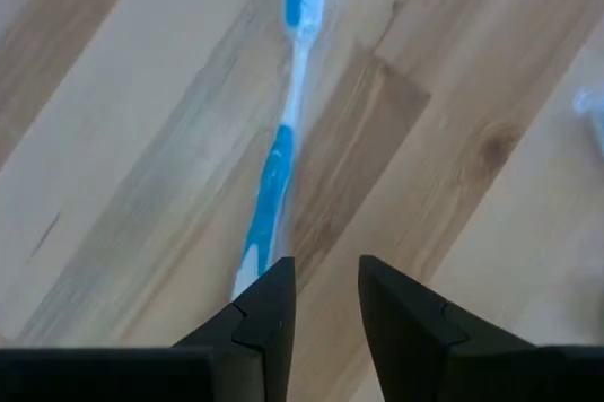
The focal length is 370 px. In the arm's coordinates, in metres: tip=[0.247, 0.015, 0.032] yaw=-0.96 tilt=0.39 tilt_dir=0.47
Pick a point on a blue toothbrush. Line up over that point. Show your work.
Blue toothbrush: at (270, 199)
Spot straight below the gripper: (315, 251)
Error right in the picture: about -0.019 m
Error up in the picture: about 0.022 m
Picture right, in the arm's axes = (cos(yaw), sin(yaw)) = (cos(-0.96), sin(-0.96)) = (0.574, -0.819)
Picture up, in the arm's axes = (-sin(yaw), cos(yaw)) = (0.819, 0.574)
Move = error right * picture right + error up * picture up = -0.019 * (0.574, -0.819) + 0.022 * (0.819, 0.574) = (0.007, 0.028) m
New position = tip + move = (0.247, 0.015) + (0.007, 0.028) = (0.254, 0.043) m
Length of the move = sqrt(0.007^2 + 0.028^2) = 0.029 m
Lined up before the move (within 0.02 m)? 0.029 >= 0.02, so no
